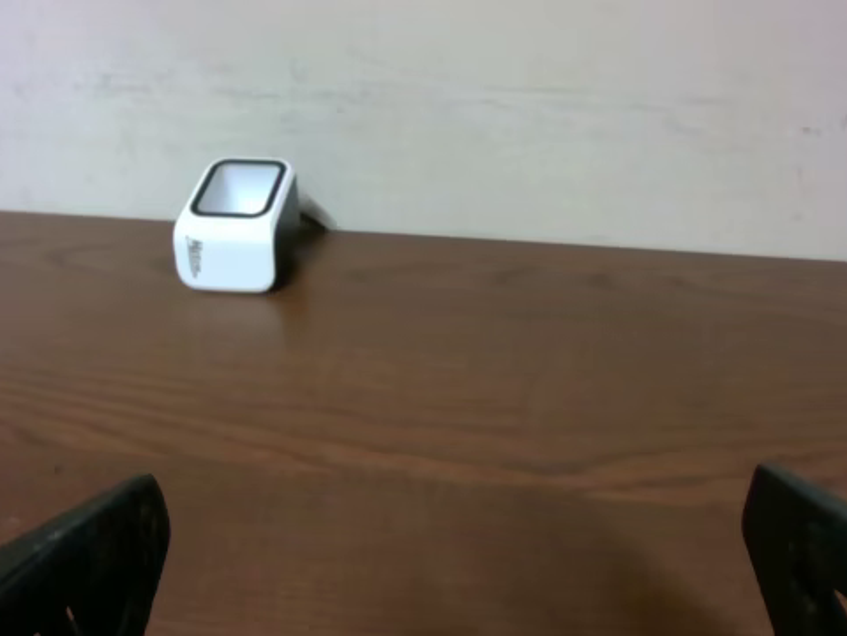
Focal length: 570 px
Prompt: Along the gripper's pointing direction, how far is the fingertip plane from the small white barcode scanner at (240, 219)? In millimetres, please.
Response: 394 mm

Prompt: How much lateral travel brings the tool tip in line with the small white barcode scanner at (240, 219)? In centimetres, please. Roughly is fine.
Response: left 17 cm

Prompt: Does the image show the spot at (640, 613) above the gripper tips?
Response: no

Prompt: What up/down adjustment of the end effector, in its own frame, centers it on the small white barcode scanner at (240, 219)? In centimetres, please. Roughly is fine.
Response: down 5 cm

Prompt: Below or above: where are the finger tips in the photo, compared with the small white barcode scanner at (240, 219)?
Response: below

